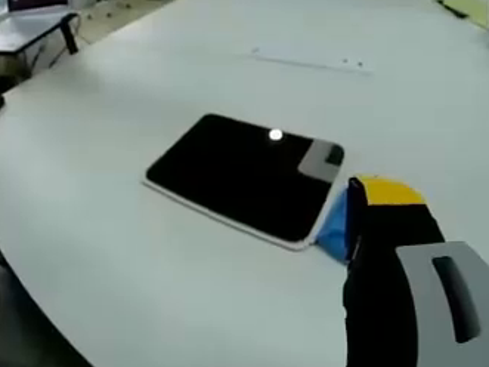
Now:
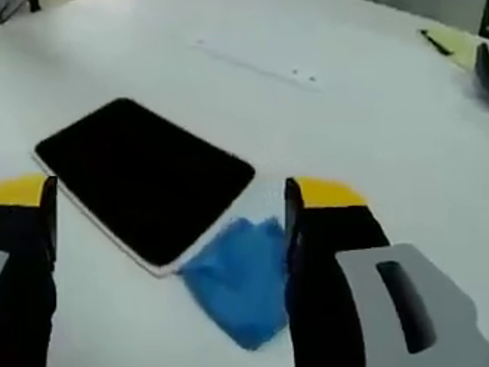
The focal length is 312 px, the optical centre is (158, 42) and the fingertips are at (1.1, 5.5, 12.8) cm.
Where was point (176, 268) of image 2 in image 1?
[312, 240]
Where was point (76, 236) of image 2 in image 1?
[210, 237]
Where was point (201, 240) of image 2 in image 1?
[323, 213]
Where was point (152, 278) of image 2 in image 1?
[293, 253]
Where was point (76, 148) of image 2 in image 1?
[183, 166]
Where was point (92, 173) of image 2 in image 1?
[206, 183]
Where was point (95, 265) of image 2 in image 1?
[240, 257]
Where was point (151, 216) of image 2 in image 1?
[273, 205]
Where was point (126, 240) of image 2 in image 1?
[261, 229]
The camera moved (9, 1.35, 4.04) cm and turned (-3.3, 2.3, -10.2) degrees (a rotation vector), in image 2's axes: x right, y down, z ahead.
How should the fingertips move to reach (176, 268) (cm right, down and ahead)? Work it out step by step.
Same point in image 1: (312, 240)
Lens distortion: too large to triangulate
Depth by eye: about 21.4 cm
Right of the camera: about 1.6 cm
Down from the camera: about 19.2 cm
Offset = (right, down, depth) - fingertips = (1.6, 19.2, 21.4) - (1.1, 5.5, 12.8) = (0.5, 13.7, 8.6) cm
Between the fingers? no
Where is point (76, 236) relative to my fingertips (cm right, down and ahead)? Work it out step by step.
Same point in image 1: (210, 237)
Lens distortion: too large to triangulate
Depth by eye: about 25.0 cm
Right of the camera: about -7.9 cm
Down from the camera: about 18.5 cm
Offset = (right, down, depth) - fingertips = (-7.9, 18.5, 25.0) - (1.1, 5.5, 12.8) = (-9.0, 13.0, 12.2) cm
Between the fingers? no
